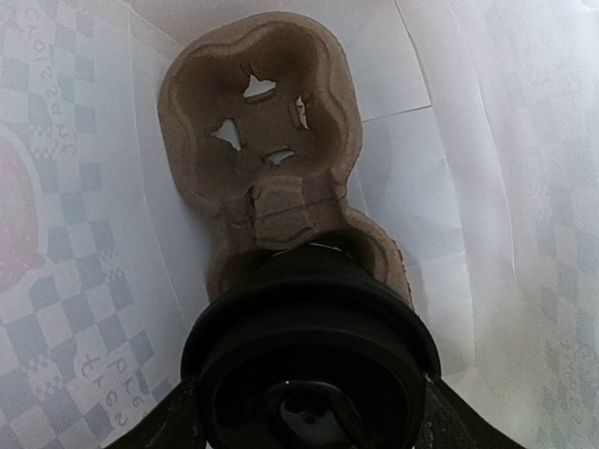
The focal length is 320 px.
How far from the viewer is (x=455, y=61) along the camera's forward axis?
6.77 inches

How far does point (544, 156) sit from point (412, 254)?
0.386 feet

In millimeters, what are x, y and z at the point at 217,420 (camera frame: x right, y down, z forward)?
(-25, 56, 76)

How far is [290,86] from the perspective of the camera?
178mm

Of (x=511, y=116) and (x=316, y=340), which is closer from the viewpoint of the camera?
(x=316, y=340)

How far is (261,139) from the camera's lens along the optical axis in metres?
0.186

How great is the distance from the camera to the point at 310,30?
0.461 feet

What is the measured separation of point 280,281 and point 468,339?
0.581ft

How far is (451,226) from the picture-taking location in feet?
0.610

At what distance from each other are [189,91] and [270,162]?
0.063 meters

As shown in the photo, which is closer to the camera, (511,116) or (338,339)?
(338,339)

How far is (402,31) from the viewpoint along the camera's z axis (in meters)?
0.174

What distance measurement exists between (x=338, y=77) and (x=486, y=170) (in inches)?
4.39

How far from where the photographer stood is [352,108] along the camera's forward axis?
14.7 cm

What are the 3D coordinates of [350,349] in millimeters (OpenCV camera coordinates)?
(11, 31, 72)

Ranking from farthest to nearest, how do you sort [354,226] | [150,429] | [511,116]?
[511,116] → [354,226] → [150,429]

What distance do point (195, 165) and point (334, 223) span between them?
0.077m

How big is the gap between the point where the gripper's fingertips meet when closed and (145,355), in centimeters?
7.0

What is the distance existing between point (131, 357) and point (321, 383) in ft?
0.262

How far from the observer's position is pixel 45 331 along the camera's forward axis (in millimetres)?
71

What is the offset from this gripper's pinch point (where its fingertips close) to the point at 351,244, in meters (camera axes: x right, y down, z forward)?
(0.021, -0.044, 0.060)

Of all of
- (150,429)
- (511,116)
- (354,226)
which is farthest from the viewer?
(511,116)

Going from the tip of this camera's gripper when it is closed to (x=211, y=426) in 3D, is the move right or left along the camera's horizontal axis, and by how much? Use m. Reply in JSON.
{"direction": "left", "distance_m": 0.029}

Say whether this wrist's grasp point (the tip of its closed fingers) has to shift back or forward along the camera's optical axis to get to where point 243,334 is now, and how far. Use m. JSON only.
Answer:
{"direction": "back", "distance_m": 0.017}

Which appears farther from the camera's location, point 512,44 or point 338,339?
point 512,44

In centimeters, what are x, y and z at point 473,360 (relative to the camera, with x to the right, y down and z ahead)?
(12.3, 10.1, 19.4)

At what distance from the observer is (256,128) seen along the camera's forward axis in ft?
0.611
